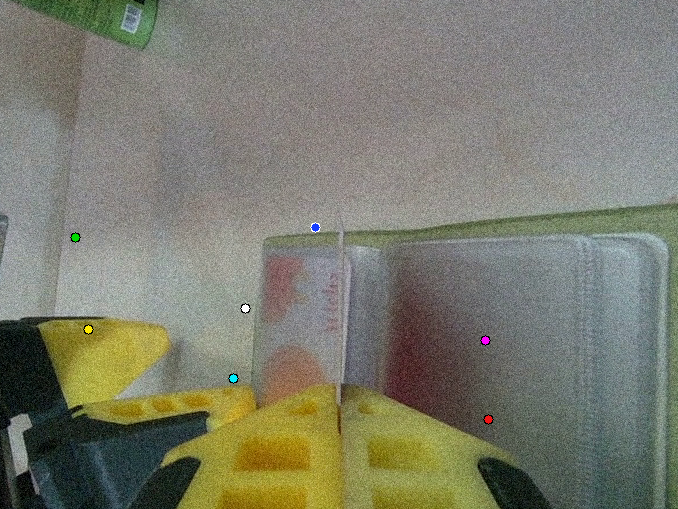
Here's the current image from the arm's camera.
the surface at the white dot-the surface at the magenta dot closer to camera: surface at the magenta dot
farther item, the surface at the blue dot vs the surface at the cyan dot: surface at the cyan dot
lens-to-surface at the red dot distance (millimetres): 106
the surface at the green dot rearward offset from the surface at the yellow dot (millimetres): 281
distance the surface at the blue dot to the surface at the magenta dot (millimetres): 86
